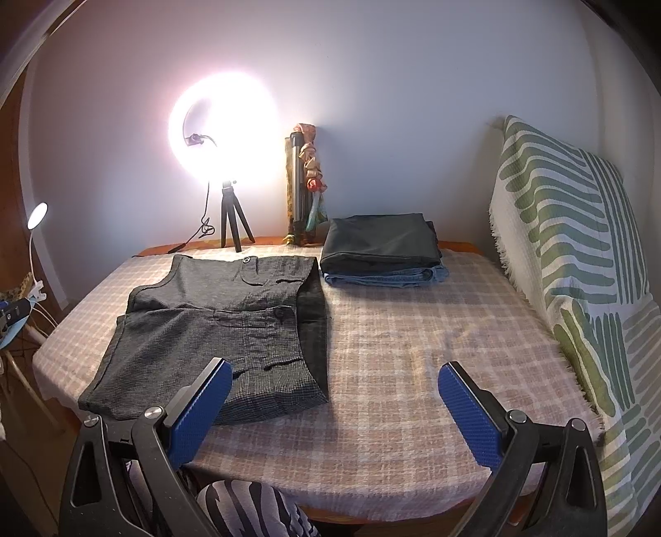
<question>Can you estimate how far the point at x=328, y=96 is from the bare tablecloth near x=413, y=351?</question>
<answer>61.3 centimeters</answer>
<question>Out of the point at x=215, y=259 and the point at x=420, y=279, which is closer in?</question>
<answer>the point at x=420, y=279</answer>
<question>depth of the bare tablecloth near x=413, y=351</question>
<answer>35.0 centimeters</answer>
